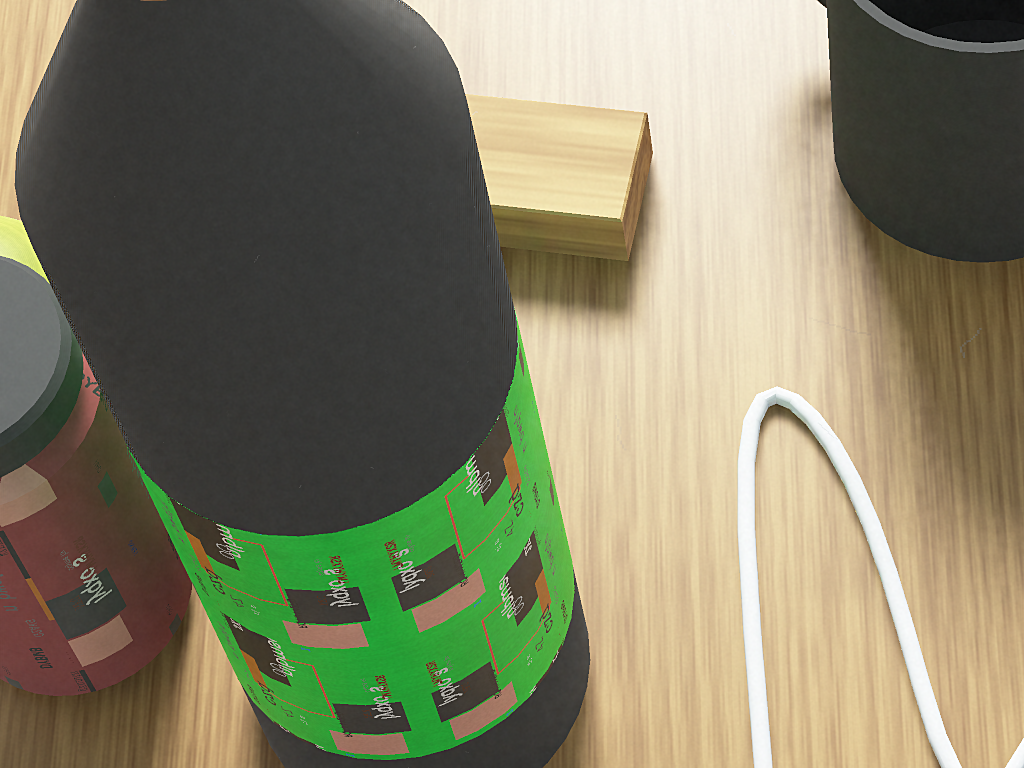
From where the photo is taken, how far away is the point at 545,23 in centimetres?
85.5

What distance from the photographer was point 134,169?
518 mm

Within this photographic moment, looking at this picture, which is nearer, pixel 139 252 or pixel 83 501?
pixel 139 252

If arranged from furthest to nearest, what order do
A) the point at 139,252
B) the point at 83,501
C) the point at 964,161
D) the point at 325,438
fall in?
the point at 964,161 > the point at 83,501 > the point at 325,438 > the point at 139,252

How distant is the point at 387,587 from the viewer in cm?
62.3

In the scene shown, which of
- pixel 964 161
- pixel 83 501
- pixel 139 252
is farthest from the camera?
pixel 964 161

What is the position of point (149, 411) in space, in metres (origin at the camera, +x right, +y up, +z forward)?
(-0.071, -0.005, 0.569)

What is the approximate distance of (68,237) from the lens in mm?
537

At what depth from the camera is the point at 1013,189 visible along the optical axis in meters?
0.765

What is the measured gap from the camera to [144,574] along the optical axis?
2.398 ft

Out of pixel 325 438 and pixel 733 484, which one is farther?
pixel 733 484

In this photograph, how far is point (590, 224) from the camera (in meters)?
0.796

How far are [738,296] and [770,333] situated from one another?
0.015 meters

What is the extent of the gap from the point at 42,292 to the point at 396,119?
169 millimetres

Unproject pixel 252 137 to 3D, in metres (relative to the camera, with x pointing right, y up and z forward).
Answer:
(-0.046, 0.043, 0.513)

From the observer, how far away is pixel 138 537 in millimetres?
720

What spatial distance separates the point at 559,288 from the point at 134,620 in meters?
0.155

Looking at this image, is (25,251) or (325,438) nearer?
(325,438)

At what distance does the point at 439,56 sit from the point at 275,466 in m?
0.088

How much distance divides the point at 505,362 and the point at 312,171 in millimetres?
96

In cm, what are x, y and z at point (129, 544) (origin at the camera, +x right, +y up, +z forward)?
(-9.4, -4.0, 71.7)

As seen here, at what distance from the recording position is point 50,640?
0.727 m

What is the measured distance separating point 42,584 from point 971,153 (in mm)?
260
